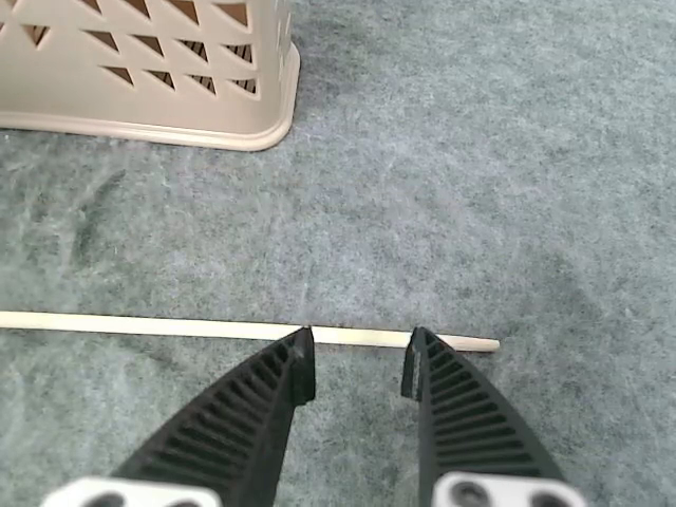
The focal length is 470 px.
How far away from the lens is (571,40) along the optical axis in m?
0.249

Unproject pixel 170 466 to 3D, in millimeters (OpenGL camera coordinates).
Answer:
(-30, -35, -79)

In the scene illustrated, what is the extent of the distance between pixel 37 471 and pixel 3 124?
0.143 metres

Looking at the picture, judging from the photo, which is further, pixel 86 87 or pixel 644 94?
pixel 644 94

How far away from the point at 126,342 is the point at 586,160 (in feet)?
0.675

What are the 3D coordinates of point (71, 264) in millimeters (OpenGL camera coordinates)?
(-105, -4, -181)

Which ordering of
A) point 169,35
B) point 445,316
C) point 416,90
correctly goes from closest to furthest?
point 169,35
point 445,316
point 416,90

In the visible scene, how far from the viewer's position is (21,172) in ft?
0.643

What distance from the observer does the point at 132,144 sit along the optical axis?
20.5cm

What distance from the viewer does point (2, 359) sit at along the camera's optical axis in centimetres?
16.4

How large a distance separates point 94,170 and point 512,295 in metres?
0.177

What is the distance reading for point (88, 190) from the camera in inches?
7.65

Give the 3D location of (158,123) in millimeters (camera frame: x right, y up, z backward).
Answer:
(-80, 55, -200)

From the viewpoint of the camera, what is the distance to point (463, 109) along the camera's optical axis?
224mm

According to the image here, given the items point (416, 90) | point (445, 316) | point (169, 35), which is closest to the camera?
point (169, 35)

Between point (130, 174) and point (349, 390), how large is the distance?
0.126 meters

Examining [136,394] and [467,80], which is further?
[467,80]

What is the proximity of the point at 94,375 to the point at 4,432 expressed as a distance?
0.104 ft

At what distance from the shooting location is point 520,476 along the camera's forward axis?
0.079 meters

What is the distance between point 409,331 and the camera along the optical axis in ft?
0.587

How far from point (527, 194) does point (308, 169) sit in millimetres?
95

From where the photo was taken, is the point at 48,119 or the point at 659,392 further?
the point at 48,119

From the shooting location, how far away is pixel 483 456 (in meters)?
0.083
